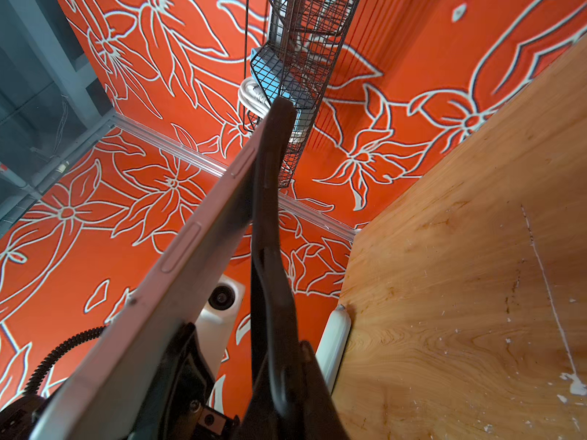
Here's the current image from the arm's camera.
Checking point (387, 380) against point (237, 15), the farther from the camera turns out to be point (237, 15).
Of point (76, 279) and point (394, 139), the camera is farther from point (76, 279).
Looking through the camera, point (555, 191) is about 25.5 centimetres away.
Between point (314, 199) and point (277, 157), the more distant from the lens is point (314, 199).
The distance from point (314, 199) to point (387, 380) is 55.0 centimetres.
